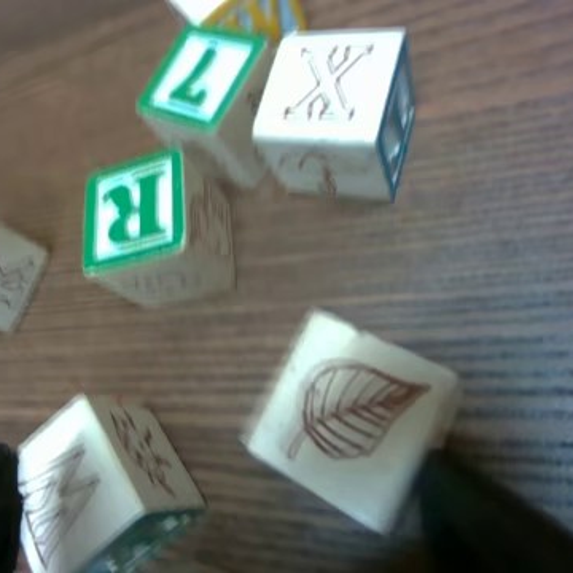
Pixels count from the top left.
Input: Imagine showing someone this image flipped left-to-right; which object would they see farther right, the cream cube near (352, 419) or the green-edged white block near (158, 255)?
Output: the green-edged white block
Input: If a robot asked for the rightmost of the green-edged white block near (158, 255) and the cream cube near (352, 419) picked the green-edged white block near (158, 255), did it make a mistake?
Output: yes
